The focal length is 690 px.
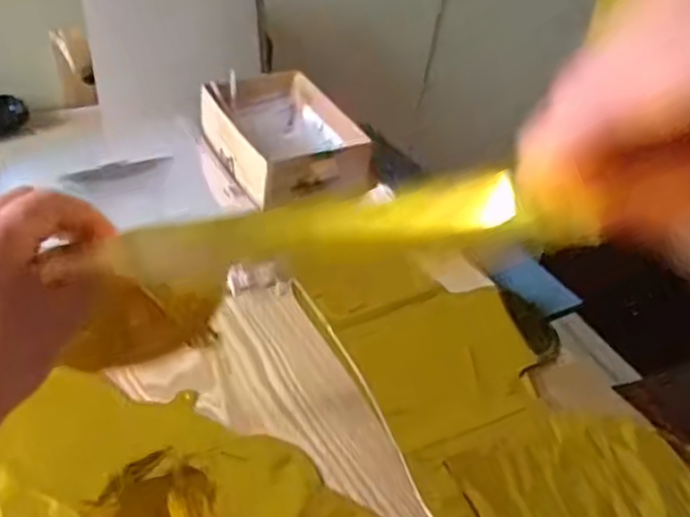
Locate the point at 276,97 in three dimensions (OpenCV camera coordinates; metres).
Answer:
(-0.083, -0.192, 0.818)

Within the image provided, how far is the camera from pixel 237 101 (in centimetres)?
79.2

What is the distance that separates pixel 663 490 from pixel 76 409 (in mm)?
418

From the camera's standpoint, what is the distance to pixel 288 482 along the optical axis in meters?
0.466

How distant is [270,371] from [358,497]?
128mm

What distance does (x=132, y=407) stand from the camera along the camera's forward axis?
49.6 cm

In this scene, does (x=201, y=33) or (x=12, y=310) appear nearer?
(x=12, y=310)

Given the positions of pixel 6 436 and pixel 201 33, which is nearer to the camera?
pixel 6 436

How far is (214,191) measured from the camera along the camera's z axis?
30.96 inches

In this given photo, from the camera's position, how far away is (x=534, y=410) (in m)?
0.543

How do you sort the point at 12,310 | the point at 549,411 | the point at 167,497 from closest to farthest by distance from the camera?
the point at 12,310 → the point at 167,497 → the point at 549,411

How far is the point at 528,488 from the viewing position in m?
0.483

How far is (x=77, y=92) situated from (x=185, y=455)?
526 mm

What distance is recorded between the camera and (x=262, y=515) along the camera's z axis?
0.446 m

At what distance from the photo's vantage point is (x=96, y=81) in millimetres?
790

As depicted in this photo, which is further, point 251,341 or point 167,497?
point 251,341

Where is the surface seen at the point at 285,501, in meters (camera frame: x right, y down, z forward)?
(-0.041, 0.164, 0.456)

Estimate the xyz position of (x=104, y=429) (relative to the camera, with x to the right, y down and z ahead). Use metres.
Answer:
(-0.173, 0.123, 0.476)

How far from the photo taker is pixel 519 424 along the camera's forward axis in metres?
0.534

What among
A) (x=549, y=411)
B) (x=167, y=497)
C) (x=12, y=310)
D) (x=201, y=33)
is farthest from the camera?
(x=201, y=33)

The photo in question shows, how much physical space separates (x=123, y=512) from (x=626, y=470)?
34.7 cm

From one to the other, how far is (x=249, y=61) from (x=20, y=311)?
0.631 meters

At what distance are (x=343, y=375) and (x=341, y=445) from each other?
0.220 feet
